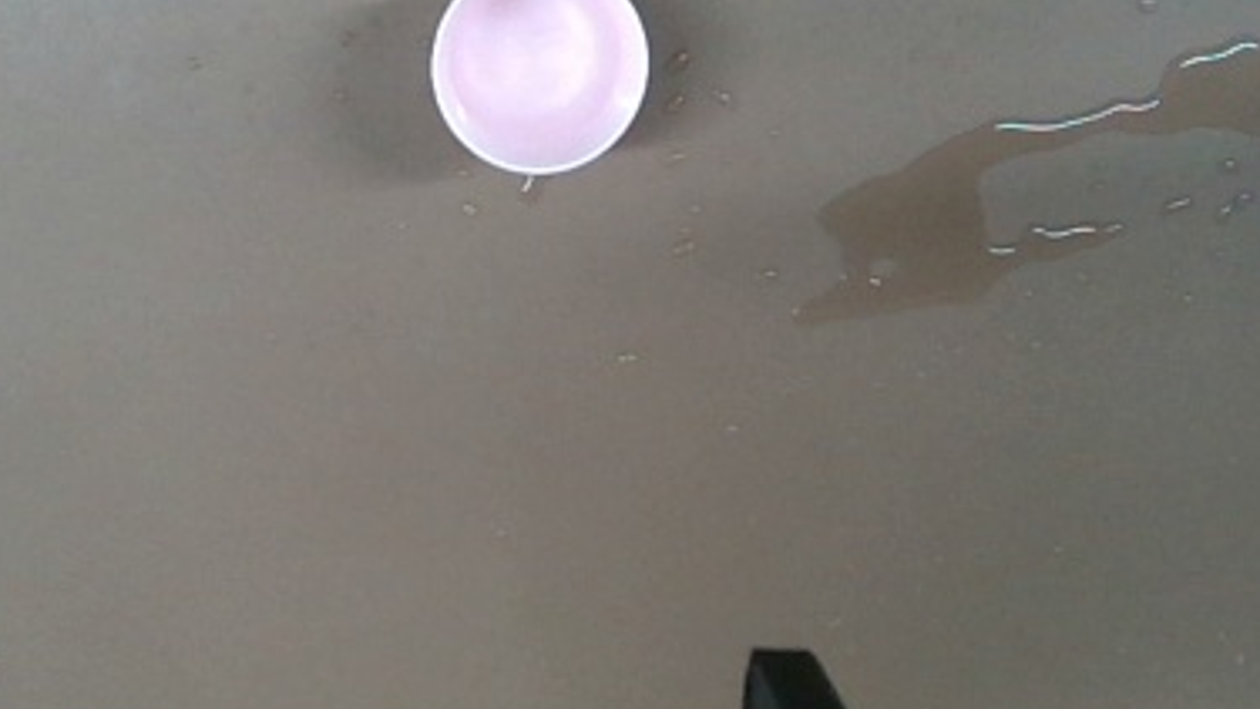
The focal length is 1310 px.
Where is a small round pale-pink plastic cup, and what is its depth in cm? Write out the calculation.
Position in the image: (539, 62)
Edge pixels: (431, 63), (646, 63)
Size in pixels = 646 - 431 = 215 px
Actual size ≈ 8.4 cm
Distance = focal length * actual size / size in pixels = 1310 * 8.4 / 215 = 51.2 cm
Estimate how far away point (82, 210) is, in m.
0.556
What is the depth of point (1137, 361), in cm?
56.8
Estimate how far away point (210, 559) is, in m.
0.591
